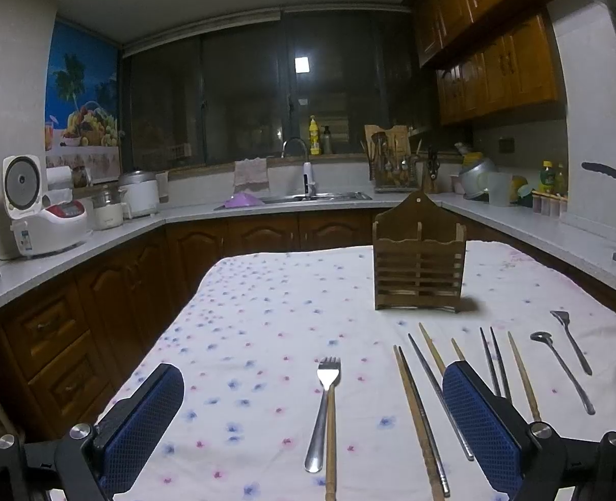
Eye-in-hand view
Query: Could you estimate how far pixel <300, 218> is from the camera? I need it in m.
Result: 1.507
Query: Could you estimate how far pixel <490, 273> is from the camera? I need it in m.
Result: 0.599
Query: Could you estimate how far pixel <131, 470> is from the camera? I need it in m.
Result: 0.059
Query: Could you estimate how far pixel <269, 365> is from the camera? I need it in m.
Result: 0.364
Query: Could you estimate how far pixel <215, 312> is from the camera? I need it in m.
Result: 0.514
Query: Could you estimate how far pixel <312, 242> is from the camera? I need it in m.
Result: 1.534
